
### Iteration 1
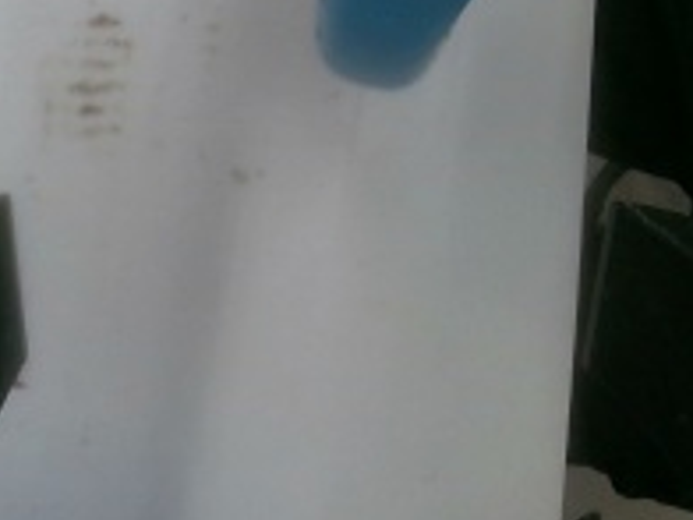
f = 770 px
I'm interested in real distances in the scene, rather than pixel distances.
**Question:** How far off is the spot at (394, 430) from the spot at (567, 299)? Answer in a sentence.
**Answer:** Taking depth into account, the spot at (567, 299) and the spot at (394, 430) are 10.1 cm apart.

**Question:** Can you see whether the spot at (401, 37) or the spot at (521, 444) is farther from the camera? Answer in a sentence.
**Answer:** Between the spot at (401, 37) and the spot at (521, 444), the object deeper in the scene is the spot at (521, 444).

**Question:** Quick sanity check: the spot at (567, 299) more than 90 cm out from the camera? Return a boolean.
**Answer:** false

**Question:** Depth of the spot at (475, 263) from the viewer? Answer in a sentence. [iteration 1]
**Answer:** From the lens, the spot at (475, 263) is about 37.2 cm away.


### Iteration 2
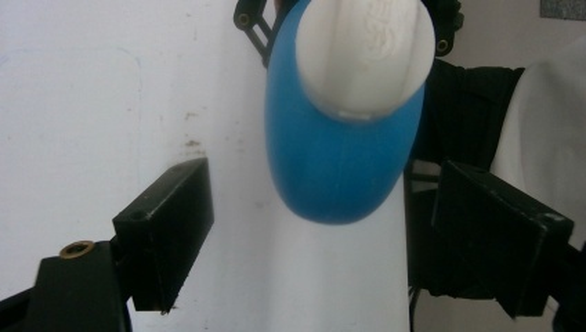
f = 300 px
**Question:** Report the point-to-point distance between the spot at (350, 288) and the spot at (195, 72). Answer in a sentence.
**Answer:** distance from the spot at (350, 288) to the spot at (195, 72) is roughly 30.0 cm

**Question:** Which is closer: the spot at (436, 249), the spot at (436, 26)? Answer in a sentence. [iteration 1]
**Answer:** Comparing the spot at (436, 249) and the spot at (436, 26), the smaller distance from the camera belongs to the spot at (436, 26).

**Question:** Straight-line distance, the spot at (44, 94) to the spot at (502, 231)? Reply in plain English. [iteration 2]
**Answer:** Straight-line distance, the spot at (44, 94) to the spot at (502, 231): 44.7 cm.

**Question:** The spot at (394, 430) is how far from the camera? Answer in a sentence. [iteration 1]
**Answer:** The spot at (394, 430) sits 36.4 cm from the camera.

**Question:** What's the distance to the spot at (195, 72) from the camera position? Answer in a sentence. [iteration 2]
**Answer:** Judging by eye, the spot at (195, 72) is 34.9 cm from the camera.

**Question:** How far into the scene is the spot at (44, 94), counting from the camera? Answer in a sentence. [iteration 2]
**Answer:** The spot at (44, 94) is at a depth of 34.6 cm.

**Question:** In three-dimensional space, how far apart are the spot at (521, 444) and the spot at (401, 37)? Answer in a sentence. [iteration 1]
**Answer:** The spot at (401, 37) lies at a distance from the spot at (521, 444) of about 23.3 cm.

